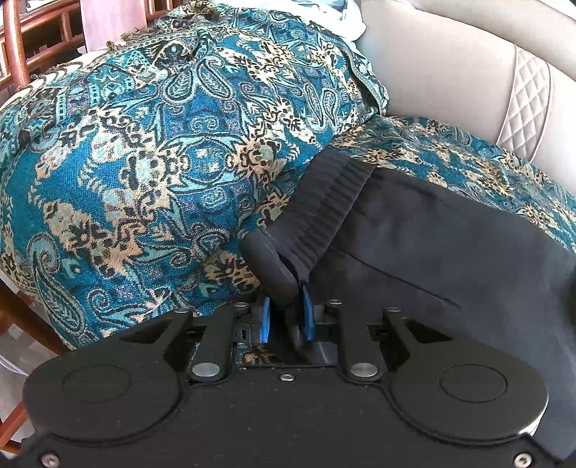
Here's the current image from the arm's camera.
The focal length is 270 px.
the surface at (266, 125) distance from lens - 0.265 metres.
the surface at (279, 157) camera distance - 0.269 metres.
the surface at (353, 358) range from camera - 0.063 metres.
true distance the surface at (279, 157) to the surface at (277, 114) - 0.053 metres.
the surface at (266, 125) → the surface at (380, 267) length - 0.184 metres.
nearer item, the surface at (277, 114) vs the surface at (397, 183) - The surface at (397, 183).
